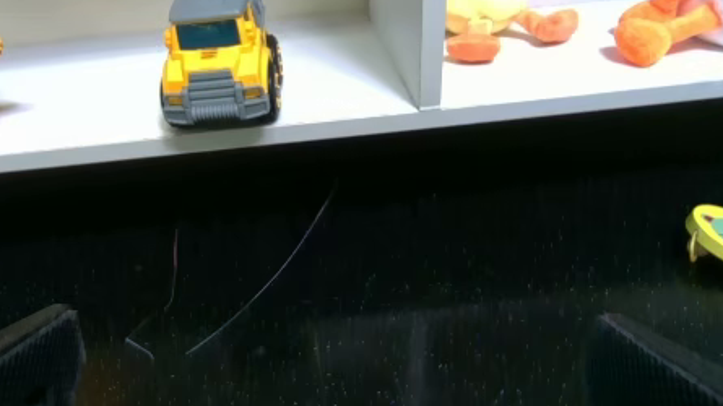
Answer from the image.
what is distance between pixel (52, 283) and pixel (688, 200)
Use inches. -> 17.0
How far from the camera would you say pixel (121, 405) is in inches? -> 10.1
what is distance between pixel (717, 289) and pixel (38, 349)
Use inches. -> 13.7
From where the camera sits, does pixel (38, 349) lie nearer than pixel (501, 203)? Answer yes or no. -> Yes.
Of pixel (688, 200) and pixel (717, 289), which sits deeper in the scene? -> pixel (688, 200)
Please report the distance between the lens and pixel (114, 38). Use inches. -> 16.6
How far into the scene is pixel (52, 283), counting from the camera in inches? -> 12.9
